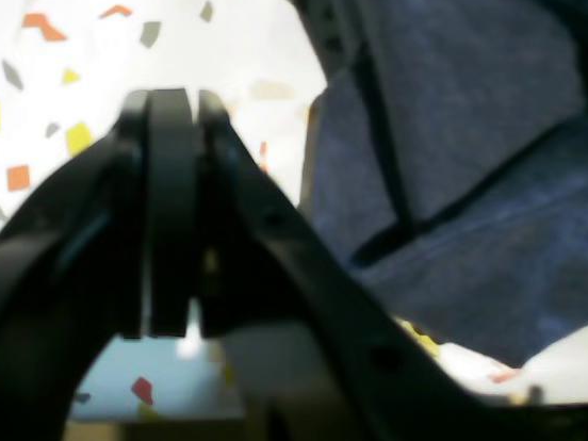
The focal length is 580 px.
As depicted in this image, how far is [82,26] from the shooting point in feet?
0.607

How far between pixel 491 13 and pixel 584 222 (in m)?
0.048

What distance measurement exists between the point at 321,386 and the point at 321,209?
9.1 cm

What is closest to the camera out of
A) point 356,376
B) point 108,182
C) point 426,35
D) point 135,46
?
point 356,376

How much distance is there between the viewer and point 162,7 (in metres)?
0.183

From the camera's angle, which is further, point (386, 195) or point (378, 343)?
point (386, 195)

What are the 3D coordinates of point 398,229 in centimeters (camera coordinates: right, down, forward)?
(2.5, 0.2, 15.5)

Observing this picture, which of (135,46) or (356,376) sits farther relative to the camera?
(135,46)

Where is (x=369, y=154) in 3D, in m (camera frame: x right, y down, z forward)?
(0.018, -0.017, 0.156)

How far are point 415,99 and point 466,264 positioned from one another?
0.037 metres

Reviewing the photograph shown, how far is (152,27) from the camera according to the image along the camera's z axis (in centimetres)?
18.3

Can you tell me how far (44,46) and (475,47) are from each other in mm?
137

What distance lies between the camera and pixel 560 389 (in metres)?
0.161

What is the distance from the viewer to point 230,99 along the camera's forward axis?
0.583 ft

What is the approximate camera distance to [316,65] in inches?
6.95

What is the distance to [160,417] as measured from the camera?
0.170 m

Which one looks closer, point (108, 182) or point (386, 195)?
point (108, 182)

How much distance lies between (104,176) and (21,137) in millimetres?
111

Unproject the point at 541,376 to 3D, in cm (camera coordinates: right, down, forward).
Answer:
(5.9, 3.8, 16.1)

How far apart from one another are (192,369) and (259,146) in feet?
0.225

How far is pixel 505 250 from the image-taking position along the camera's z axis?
13.6 cm

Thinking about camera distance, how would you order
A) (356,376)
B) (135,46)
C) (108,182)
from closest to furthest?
(356,376) < (108,182) < (135,46)

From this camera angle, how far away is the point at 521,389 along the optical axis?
0.161m
